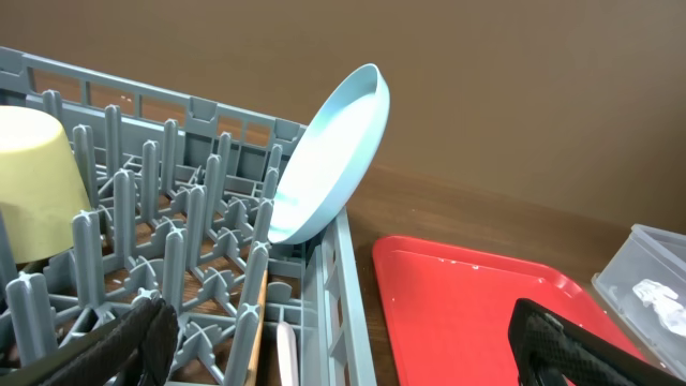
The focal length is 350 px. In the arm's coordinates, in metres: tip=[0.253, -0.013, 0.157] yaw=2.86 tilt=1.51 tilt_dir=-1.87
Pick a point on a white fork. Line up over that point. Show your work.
White fork: at (286, 359)
Spot straight below the gripper: below the image
Error right in the image ≈ 0.006 m
Error up in the image ≈ 0.088 m
Image right, in the arm's axes = (cos(yaw), sin(yaw)) = (cos(2.86), sin(2.86)) = (-0.961, 0.278)
Image up, in the arm's axes = (-sin(yaw), cos(yaw)) = (-0.278, -0.961)
Move = error right × image right + error up × image up = 0.006 × (-0.961, 0.278) + 0.088 × (-0.278, -0.961) = (-0.030, -0.083) m
Goal = tip + move = (0.253, -0.013) + (-0.030, -0.083) = (0.223, -0.096) m
Distance to move = √((-0.030)² + (-0.083)²) = 0.088 m
Lined up already (within 0.02 m)? 0.088 ≥ 0.02, so no
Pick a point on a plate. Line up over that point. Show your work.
Plate: at (333, 150)
Spot straight below the gripper: below the image
Error right in the image ≈ 0.007 m
Error up in the image ≈ 0.255 m
Image right, in the arm's axes = (cos(yaw), sin(yaw)) = (cos(2.86), sin(2.86)) = (-0.961, 0.278)
Image up, in the arm's axes = (-sin(yaw), cos(yaw)) = (-0.278, -0.961)
Move = error right × image right + error up × image up = 0.007 × (-0.961, 0.278) + 0.255 × (-0.278, -0.961) = (-0.078, -0.243) m
Goal = tip + move = (0.253, -0.013) + (-0.078, -0.243) = (0.175, -0.256) m
Distance to move = √((-0.078)² + (-0.243)²) = 0.255 m
Lined up already (within 0.02 m)? 0.255 ≥ 0.02, so no
